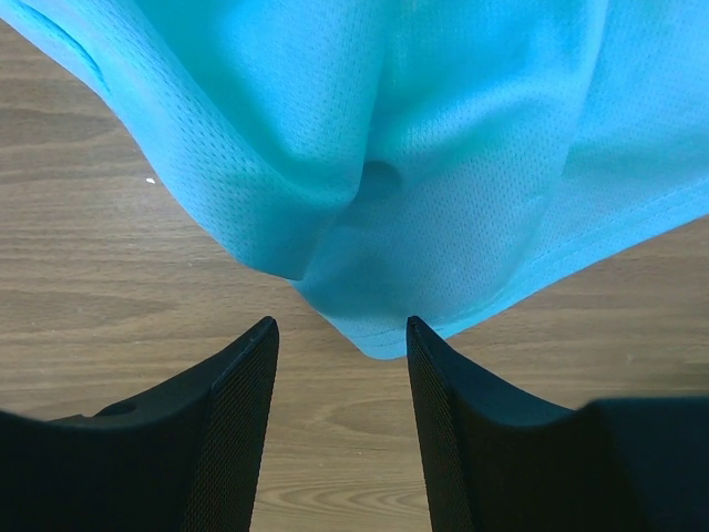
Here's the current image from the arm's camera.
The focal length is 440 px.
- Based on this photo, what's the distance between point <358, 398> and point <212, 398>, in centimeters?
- 13 cm
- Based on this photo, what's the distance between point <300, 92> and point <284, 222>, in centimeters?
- 3 cm
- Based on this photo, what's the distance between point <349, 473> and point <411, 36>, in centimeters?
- 21 cm
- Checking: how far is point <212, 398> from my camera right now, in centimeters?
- 8 cm
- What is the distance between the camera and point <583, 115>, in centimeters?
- 12 cm
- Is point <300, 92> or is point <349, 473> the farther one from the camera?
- point <349, 473>
